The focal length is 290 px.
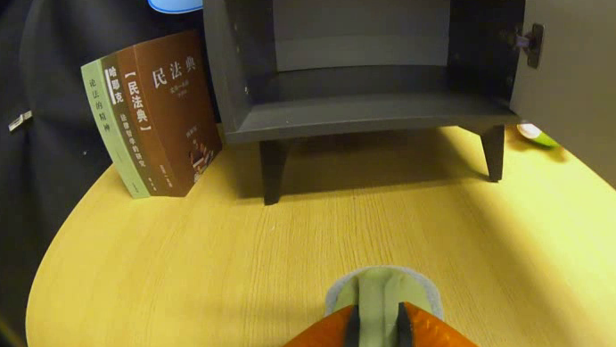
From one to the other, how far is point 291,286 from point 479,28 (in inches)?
19.84

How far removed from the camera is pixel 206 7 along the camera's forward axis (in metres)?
0.224

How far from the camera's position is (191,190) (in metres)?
0.446

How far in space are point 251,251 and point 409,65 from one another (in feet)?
1.561

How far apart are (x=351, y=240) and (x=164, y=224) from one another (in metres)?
0.275

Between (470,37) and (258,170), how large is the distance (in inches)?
17.68

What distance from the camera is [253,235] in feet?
1.128

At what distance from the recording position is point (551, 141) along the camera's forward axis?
0.381m

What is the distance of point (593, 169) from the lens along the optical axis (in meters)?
0.155

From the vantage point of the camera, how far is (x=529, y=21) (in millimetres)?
204

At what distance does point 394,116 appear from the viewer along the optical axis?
0.289m

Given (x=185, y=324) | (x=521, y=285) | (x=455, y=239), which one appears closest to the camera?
(x=521, y=285)

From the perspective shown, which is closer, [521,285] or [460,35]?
[521,285]

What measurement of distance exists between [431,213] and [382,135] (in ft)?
0.757

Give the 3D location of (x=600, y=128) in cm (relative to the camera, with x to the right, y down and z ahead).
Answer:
(24.1, -4.7, 14.1)

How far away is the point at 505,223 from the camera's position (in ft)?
0.934

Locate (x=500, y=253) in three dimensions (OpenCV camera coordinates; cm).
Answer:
(20.7, 10.4, 25.0)

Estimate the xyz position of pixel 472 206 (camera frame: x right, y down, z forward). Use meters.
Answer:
(0.209, 0.050, 0.321)

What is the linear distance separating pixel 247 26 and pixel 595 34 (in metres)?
0.390

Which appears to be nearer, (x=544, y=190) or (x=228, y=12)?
(x=228, y=12)

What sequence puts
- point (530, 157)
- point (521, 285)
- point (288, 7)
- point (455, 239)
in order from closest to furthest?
1. point (521, 285)
2. point (455, 239)
3. point (530, 157)
4. point (288, 7)

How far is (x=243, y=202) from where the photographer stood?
0.403 m

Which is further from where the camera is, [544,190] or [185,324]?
[544,190]
